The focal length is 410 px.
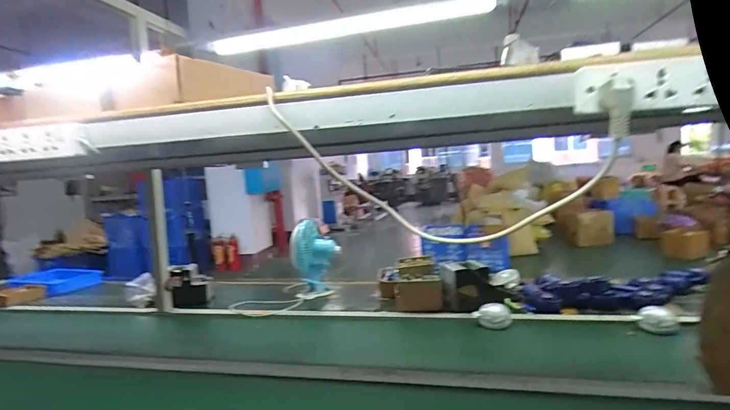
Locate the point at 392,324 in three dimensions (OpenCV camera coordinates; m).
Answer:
(0.085, 0.370, 1.264)

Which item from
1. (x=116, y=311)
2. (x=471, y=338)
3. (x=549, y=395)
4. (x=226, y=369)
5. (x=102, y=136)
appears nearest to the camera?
(x=102, y=136)

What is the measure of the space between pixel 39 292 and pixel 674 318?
2.210 metres

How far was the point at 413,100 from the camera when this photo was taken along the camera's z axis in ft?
1.694

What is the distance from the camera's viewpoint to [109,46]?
1351 millimetres

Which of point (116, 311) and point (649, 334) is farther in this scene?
point (116, 311)

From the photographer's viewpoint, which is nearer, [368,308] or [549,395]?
[549,395]

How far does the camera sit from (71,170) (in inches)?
53.56

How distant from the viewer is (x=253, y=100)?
57.0 centimetres

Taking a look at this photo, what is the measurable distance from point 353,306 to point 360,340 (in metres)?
0.218

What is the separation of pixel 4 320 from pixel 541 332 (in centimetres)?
181.8

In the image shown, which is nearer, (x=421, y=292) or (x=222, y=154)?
(x=222, y=154)

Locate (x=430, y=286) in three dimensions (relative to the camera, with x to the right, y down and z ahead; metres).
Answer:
(0.219, 0.276, 1.370)

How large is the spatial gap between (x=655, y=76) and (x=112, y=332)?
1.604m

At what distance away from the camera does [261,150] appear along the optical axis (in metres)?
1.227

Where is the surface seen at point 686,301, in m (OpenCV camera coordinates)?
(0.967, 0.289, 1.224)

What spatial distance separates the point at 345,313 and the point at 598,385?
0.755m

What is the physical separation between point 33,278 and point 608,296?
2334 mm

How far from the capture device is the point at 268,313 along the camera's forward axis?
1411 millimetres

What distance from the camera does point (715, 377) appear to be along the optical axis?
2.513 ft

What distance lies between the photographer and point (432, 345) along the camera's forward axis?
1112mm

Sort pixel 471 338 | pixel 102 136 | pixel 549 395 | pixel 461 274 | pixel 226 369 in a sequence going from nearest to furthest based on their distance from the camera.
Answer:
1. pixel 102 136
2. pixel 549 395
3. pixel 226 369
4. pixel 471 338
5. pixel 461 274

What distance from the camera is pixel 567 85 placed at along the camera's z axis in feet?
1.548
